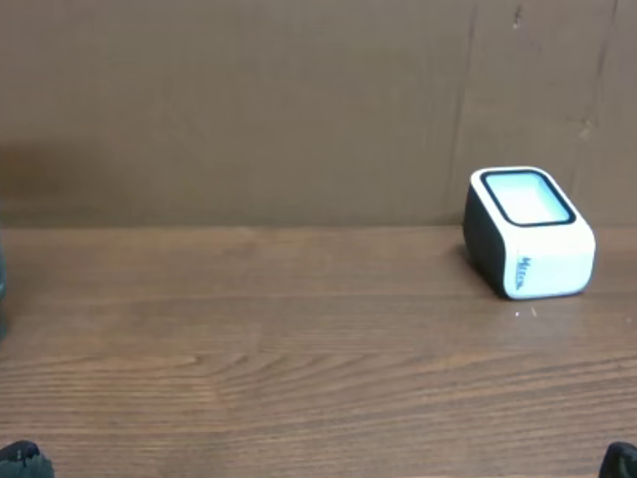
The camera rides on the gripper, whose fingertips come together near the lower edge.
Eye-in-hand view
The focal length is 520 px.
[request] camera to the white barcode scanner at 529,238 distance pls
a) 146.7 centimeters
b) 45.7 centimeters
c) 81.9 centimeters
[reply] b
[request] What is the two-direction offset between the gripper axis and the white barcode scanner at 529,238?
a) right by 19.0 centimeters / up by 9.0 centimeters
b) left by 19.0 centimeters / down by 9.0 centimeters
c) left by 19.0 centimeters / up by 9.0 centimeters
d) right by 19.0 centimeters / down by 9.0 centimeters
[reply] d
